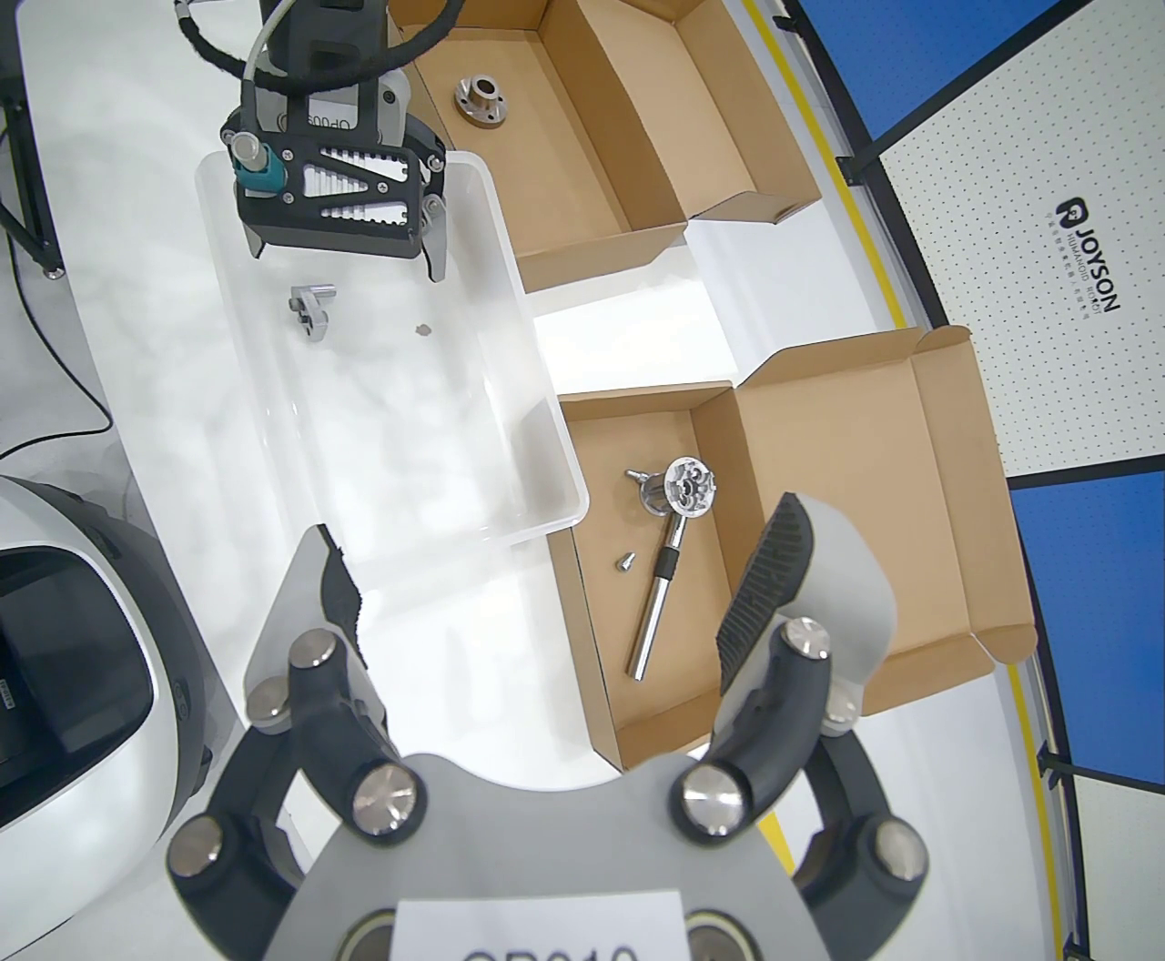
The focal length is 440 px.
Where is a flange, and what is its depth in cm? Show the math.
Position in the image: (479, 98)
Endpoints: (468, 78), (494, 128)
Size in the image = √((494 - 468)² + (128 - 78)²) = 56 px
Actual size ≈ 5.4 cm
Depth = focal length × actual size / size in the image = 440 × 5.4 / 56 = 42.4 cm
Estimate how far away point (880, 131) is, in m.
1.335
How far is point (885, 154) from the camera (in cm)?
133.3
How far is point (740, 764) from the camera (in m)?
0.061
